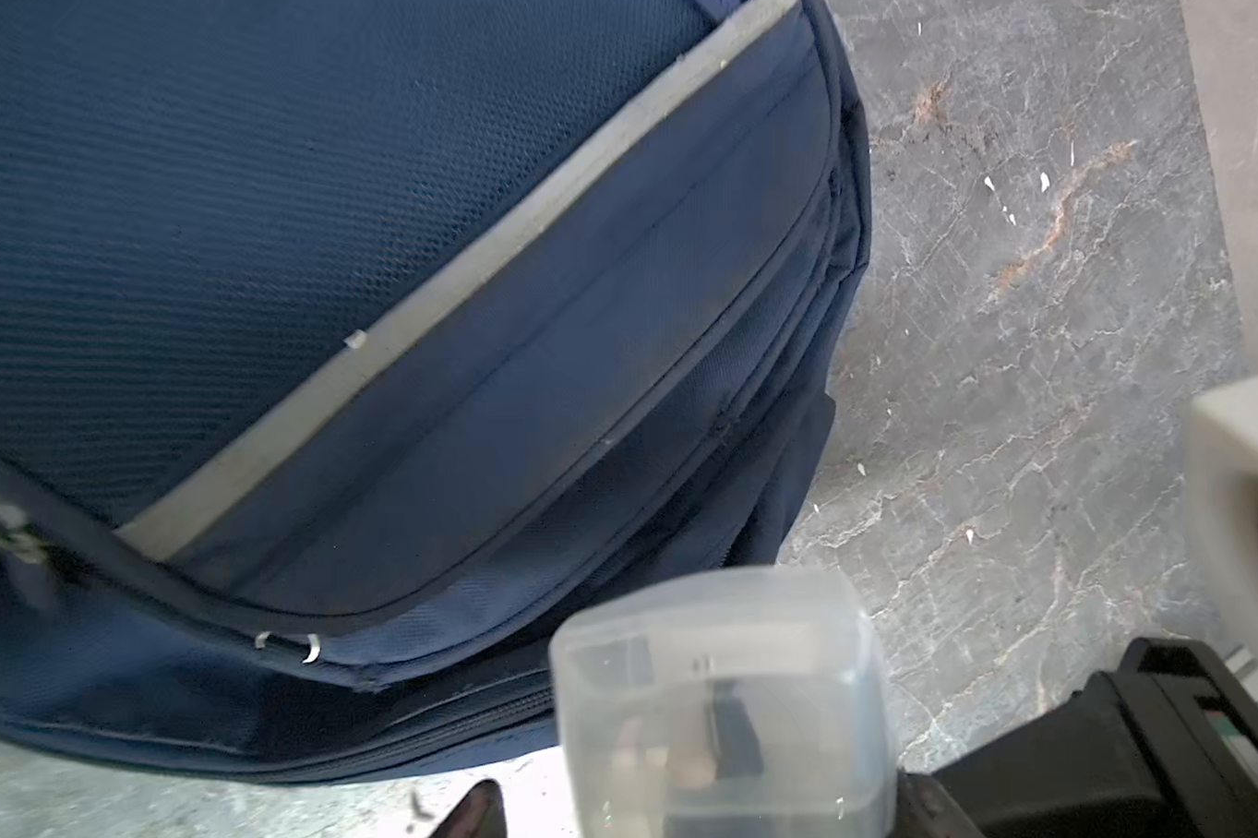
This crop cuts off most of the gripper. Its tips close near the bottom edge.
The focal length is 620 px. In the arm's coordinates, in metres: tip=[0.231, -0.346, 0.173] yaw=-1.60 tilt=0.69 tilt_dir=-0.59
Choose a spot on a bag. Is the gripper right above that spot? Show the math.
Bag: at (336, 273)
Spot straight below the gripper: (524, 657)
Offset right in the picture: about -0.059 m
Offset up in the picture: about 0.098 m
Picture right, in the arm's axes = (cos(yaw), sin(yaw)) = (cos(-1.60), sin(-1.60)) = (-0.029, -1.000)
Picture up, in the arm's axes = (-sin(yaw), cos(yaw)) = (1.000, -0.029)
Move = offset right * picture right + offset up * picture up = -0.059 * (-0.029, -1.000) + 0.098 * (1.000, -0.029) = (0.100, 0.056) m
Goal = tip + move = (0.231, -0.346) + (0.100, 0.056) = (0.331, -0.290) m
Distance to move = sqrt(0.100^2 + 0.056^2) = 0.115 m
Lined up (within 0.02 m)? 0.115 >= 0.02, so no
